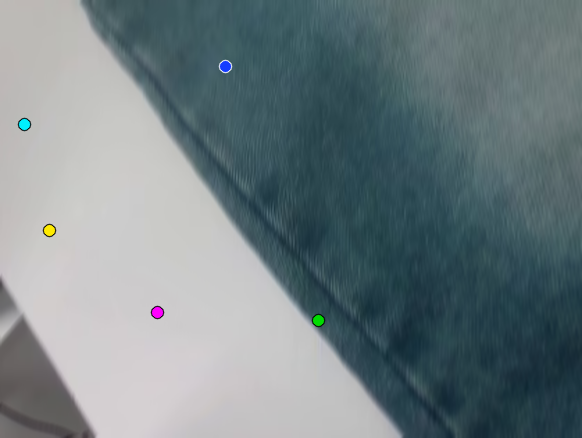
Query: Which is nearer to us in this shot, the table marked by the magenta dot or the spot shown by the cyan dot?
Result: The table marked by the magenta dot
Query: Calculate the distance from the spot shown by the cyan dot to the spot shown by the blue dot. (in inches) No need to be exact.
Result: 4 inches
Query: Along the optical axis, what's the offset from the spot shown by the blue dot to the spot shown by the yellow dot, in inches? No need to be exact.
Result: 2 inches
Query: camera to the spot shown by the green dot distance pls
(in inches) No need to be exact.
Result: 10 inches
